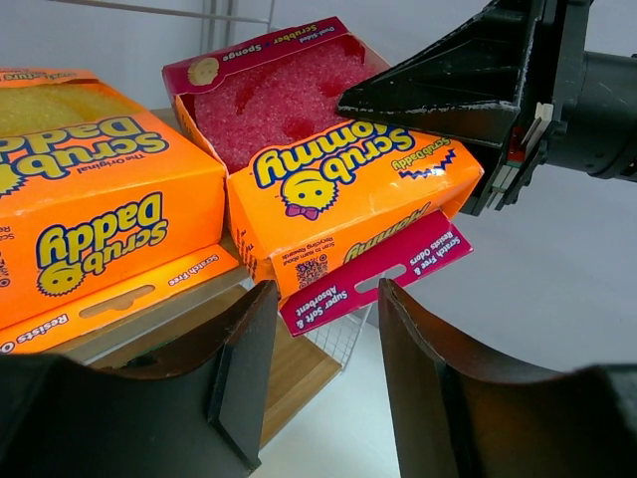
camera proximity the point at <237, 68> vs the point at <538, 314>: the point at <237, 68>
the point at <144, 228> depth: 5.4 inches
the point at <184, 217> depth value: 5.8 inches
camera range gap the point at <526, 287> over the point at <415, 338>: 14.3 inches
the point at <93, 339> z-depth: 4.9 inches
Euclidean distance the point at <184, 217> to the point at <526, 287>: 16.7 inches
